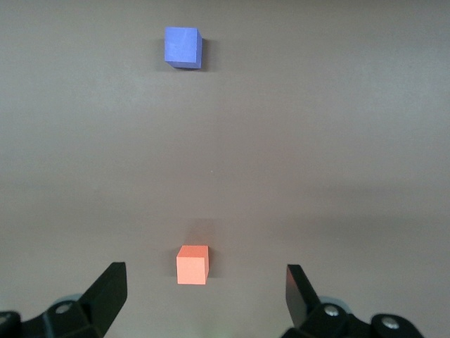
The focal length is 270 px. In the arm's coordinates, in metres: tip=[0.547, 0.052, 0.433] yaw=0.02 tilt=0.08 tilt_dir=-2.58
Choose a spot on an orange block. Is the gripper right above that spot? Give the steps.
Orange block: pixel (193, 260)
Going straight down, the gripper lands at: (232, 166)
Offset right in the picture: about -0.086 m
Offset up in the picture: about -0.195 m
Picture right, in the arm's axes = (cos(yaw), sin(yaw)) = (cos(0.02), sin(0.02)) = (1.000, 0.020)
Picture up, in the arm's axes = (-sin(yaw), cos(yaw)) = (-0.020, 1.000)
Move = offset right * picture right + offset up * picture up = -0.086 * (1.000, 0.020) + (-0.195) * (-0.020, 1.000) = (-0.082, -0.197) m
New position = tip + move = (0.547, 0.052) + (-0.082, -0.197) = (0.465, -0.145) m
Distance to move = sqrt((-0.082)^2 + (-0.197)^2) = 0.213 m
Lined up (within 0.02 m)? 0.213 >= 0.02, so no
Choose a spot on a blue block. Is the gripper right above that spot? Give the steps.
Blue block: pixel (183, 40)
Going straight down, the gripper lands at: (232, 166)
Offset right in the picture: about -0.084 m
Offset up in the picture: about 0.243 m
Picture right, in the arm's axes = (cos(yaw), sin(yaw)) = (cos(0.02), sin(0.02)) = (1.000, 0.020)
Picture up, in the arm's axes = (-sin(yaw), cos(yaw)) = (-0.020, 1.000)
Move = offset right * picture right + offset up * picture up = -0.084 * (1.000, 0.020) + 0.243 * (-0.020, 1.000) = (-0.089, 0.241) m
New position = tip + move = (0.547, 0.052) + (-0.089, 0.241) = (0.458, 0.293) m
Distance to move = sqrt((-0.089)^2 + 0.241^2) = 0.257 m
Lined up (within 0.02 m)? 0.257 >= 0.02, so no
